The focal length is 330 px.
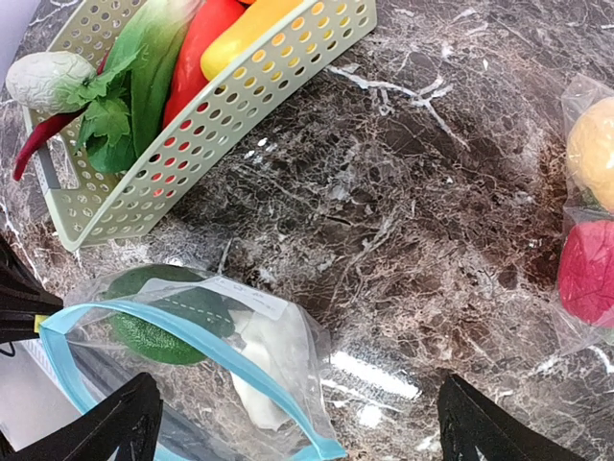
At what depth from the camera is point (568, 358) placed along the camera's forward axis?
17.4cm

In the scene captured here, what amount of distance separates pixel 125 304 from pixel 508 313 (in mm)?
229

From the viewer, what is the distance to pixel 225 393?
25.4cm

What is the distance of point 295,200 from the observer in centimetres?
23.6

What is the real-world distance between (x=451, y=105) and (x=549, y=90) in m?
0.083

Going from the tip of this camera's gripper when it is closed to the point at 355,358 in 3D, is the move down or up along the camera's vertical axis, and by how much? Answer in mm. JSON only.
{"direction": "down", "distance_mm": 40}

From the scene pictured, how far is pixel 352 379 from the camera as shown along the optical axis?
22.3cm

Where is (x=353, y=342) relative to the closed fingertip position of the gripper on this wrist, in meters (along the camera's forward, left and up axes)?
(0.130, -0.039, -0.027)

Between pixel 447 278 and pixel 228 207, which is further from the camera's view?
pixel 228 207

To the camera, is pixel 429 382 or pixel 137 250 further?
pixel 137 250

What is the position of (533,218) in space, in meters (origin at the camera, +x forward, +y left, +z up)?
(0.186, -0.162, 0.009)

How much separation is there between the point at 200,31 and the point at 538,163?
0.269m

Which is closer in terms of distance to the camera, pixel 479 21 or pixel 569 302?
pixel 569 302

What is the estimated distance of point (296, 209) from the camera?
23.6cm

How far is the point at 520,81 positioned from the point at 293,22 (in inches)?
6.64

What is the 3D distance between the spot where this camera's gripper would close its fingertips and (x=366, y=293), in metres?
0.136

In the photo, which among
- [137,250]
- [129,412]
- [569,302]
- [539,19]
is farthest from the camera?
[137,250]

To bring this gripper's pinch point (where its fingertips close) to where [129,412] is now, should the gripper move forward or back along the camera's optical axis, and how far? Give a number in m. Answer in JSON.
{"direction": "back", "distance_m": 0.020}

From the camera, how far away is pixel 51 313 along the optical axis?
5.33 inches

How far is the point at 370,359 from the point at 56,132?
0.319 meters

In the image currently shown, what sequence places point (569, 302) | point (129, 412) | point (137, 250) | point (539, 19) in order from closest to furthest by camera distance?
1. point (129, 412)
2. point (569, 302)
3. point (539, 19)
4. point (137, 250)

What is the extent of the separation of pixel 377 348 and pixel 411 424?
71mm

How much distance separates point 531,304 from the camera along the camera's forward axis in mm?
186

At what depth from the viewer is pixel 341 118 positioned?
22.6cm

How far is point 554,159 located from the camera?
0.180 m

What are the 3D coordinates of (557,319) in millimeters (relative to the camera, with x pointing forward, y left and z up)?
(179, -186, -63)

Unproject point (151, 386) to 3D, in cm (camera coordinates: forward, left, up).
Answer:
(8.9, 4.7, -4.9)
